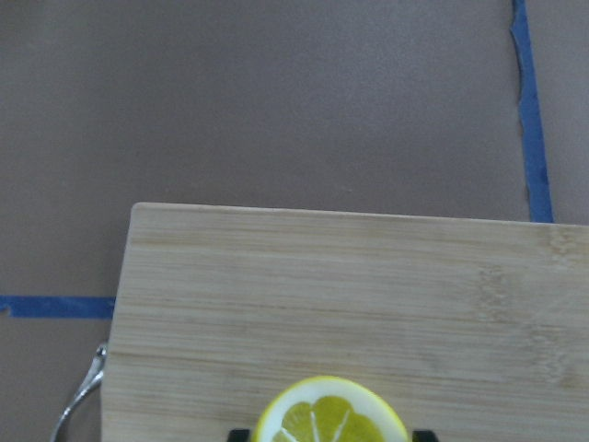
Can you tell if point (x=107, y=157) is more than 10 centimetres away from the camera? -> Yes
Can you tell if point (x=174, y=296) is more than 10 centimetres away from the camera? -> Yes
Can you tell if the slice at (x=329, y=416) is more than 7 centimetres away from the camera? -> Yes
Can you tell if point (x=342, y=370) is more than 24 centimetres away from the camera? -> No
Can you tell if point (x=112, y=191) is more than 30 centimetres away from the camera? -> No
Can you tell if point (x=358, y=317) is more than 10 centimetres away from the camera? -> Yes
